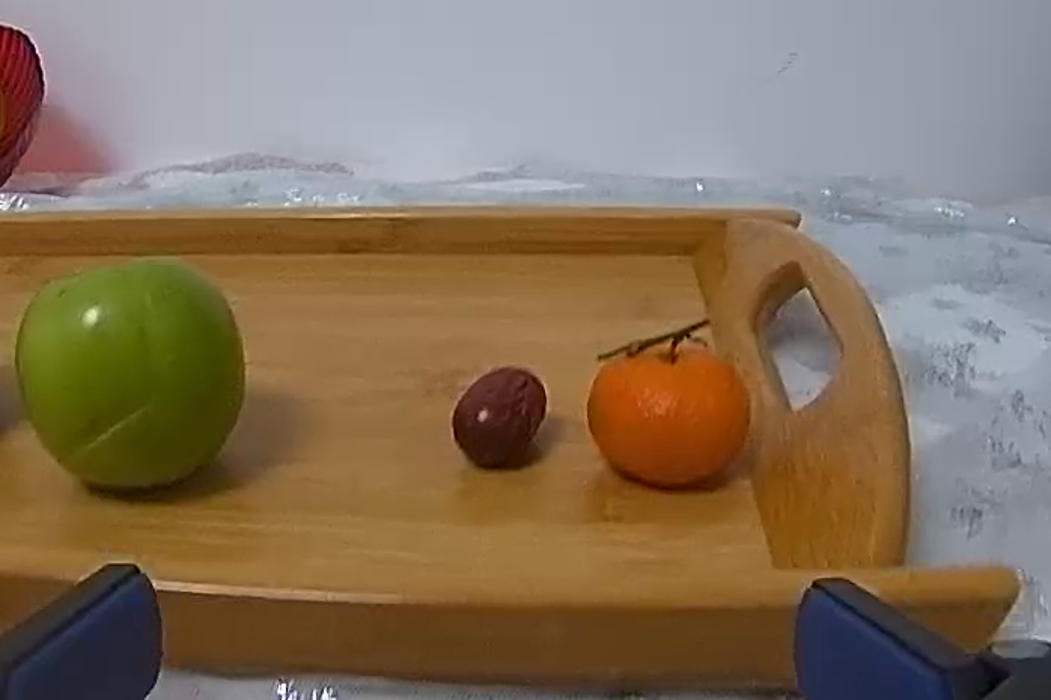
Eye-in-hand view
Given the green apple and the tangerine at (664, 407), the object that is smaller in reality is the tangerine.
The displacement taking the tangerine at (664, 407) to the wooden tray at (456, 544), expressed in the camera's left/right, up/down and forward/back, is 5.0cm to the left, 3.1cm down and 1.0cm back.
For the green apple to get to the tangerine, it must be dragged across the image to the right.
